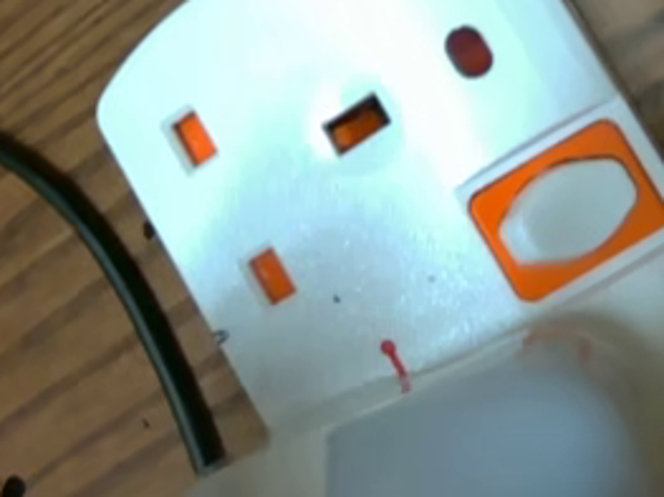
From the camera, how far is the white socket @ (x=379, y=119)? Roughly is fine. ~107 mm
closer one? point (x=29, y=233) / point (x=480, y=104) Point (x=480, y=104)
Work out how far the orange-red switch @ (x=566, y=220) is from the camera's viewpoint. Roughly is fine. ~100 mm
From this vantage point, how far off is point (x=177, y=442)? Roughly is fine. ~158 mm
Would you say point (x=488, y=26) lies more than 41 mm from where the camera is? Yep
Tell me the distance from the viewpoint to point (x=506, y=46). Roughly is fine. ~100 mm
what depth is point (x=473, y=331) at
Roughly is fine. ~104 mm
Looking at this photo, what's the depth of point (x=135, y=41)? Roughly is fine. ~147 mm
